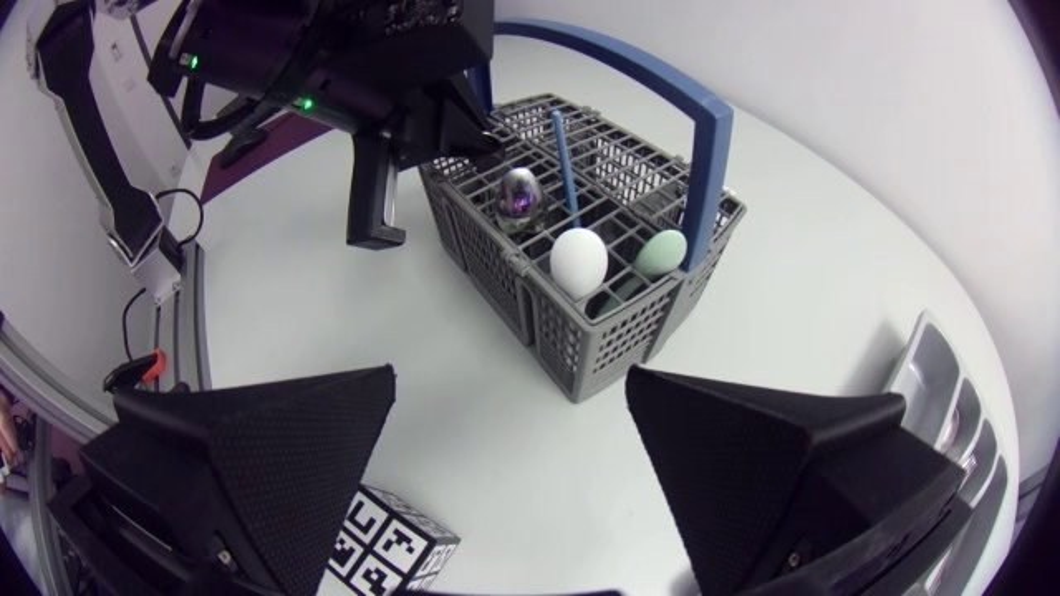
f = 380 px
Tell me how wide the white spoon at 578,260 is. -> 1.2 inches
Can you measure the thin blue handle at 563,158 to the shiny metal spoon at 517,197? -> 1.3 inches
distance from camera to the thin blue handle? -> 7.3 inches
Which sits closer to the camera, the shiny metal spoon at 517,197 or the pale green spoon at 663,254, in this frame? -> The pale green spoon
